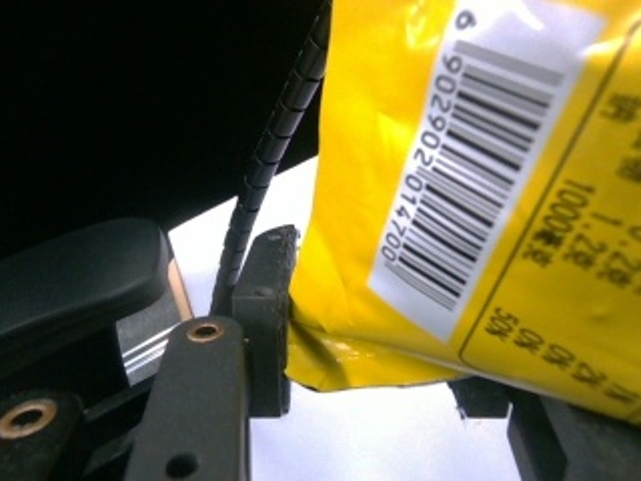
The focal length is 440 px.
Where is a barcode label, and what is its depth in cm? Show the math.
Location: (495, 95)
Edge pixels: (419, 131), (526, 181)
Size in pixels = √((526 − 419)² + (181 − 131)²) = 118 px
True size ≈ 1.4 cm
Depth = focal length × true size / size in pixels = 440 × 1.4 / 118 = 5.2 cm
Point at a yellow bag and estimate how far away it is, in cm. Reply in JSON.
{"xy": [525, 255], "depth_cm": 5.2}
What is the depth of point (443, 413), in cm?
21.0
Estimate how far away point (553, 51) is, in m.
0.04
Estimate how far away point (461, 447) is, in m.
0.20
